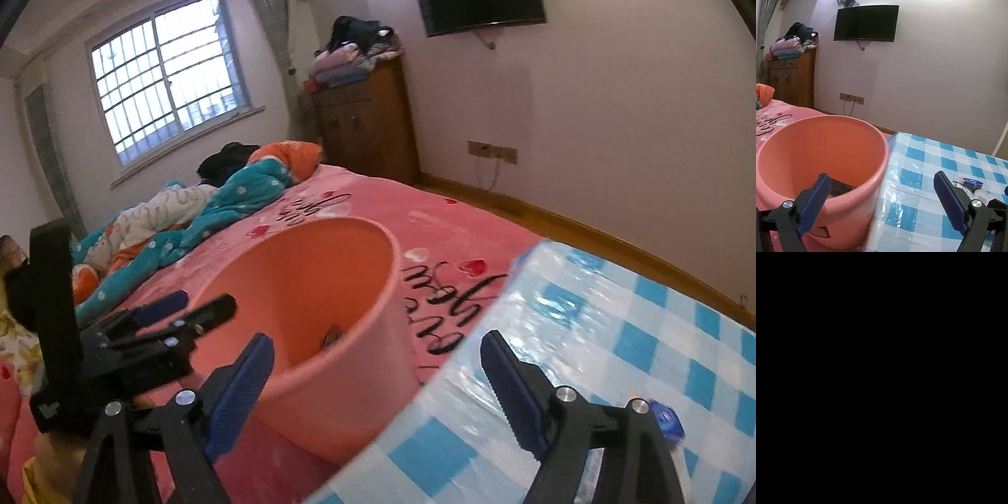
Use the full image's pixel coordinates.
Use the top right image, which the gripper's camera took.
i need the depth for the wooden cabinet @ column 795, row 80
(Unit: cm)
155.6
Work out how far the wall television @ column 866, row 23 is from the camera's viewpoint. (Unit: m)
1.215
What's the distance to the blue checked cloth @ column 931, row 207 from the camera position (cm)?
25.3
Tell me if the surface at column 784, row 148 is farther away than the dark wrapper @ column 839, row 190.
no
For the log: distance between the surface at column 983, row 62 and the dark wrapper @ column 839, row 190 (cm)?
153.7
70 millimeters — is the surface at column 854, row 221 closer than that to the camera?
no
